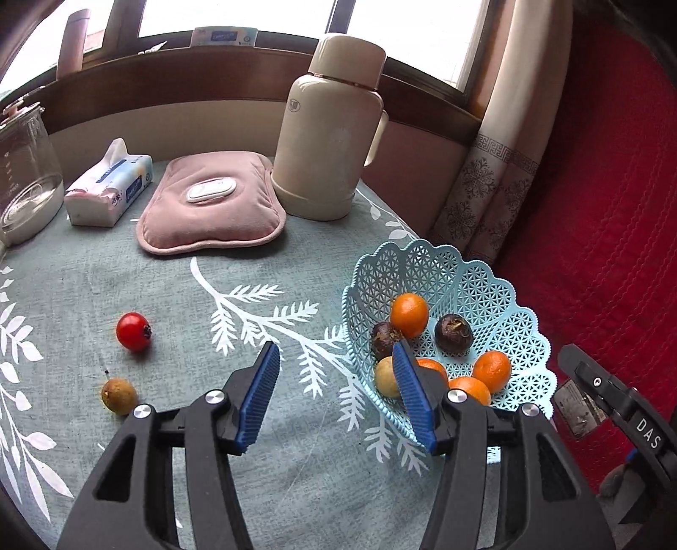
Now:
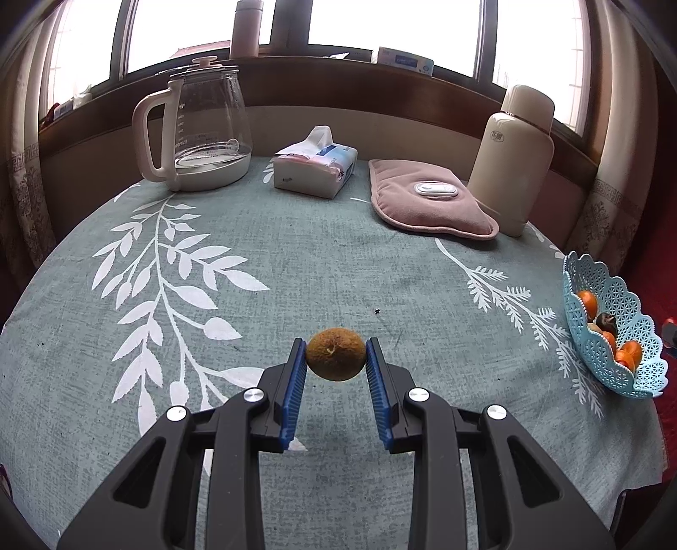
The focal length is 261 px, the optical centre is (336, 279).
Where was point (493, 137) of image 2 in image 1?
[290, 107]
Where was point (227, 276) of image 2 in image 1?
[22, 348]
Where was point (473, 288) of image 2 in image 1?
[217, 322]
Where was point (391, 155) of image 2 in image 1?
[209, 143]
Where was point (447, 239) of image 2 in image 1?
[209, 255]
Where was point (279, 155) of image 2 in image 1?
[68, 191]
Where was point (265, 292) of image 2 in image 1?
[40, 361]
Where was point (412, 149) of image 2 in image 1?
[232, 132]
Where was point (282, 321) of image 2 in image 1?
[49, 389]
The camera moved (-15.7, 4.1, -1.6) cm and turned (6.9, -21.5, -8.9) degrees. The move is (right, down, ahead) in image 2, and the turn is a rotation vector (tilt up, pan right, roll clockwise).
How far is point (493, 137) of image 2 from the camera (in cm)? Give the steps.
Same point in image 1: (290, 107)
Lens distortion: too large to triangulate
Depth ≈ 29.4 cm
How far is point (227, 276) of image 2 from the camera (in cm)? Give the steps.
Same point in image 1: (22, 348)
Lens distortion: too large to triangulate
Depth ≈ 20.3 cm
